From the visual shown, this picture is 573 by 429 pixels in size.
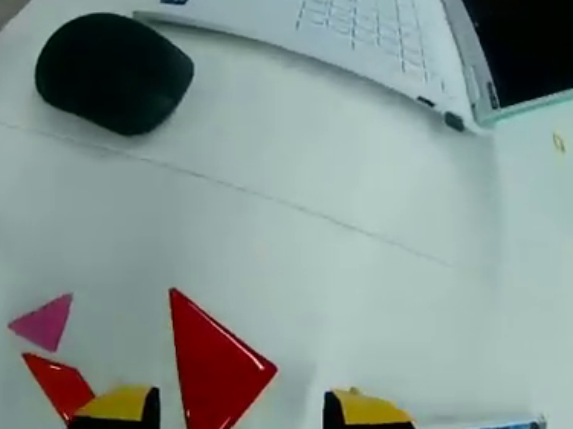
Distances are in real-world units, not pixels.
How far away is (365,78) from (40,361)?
0.253m

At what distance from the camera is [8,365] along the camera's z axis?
0.097 m

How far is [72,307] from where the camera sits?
118mm

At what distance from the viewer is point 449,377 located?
160mm

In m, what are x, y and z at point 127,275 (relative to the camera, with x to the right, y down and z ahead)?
(-0.071, 0.027, 0.130)

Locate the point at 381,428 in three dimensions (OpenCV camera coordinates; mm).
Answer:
(31, 62, 78)

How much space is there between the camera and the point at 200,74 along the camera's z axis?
171mm

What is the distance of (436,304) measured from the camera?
0.557 ft

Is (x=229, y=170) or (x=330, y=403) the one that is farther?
(x=229, y=170)

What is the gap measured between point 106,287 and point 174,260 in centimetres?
3.5

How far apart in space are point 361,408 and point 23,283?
155 mm

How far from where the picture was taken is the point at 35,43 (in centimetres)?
14.9

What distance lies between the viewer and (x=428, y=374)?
0.512ft

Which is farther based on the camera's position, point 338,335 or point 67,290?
point 338,335

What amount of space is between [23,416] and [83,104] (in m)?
0.160

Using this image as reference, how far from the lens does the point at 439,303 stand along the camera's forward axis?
0.171m

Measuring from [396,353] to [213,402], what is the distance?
97 mm

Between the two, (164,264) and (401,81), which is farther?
(401,81)

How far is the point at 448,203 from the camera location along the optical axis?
0.194m

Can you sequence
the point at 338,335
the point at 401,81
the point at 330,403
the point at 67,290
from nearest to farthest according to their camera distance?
the point at 330,403 < the point at 67,290 < the point at 338,335 < the point at 401,81

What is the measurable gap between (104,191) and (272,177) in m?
0.084

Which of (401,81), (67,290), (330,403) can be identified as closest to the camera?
(330,403)

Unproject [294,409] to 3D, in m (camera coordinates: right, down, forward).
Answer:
(0.006, 0.091, 0.132)
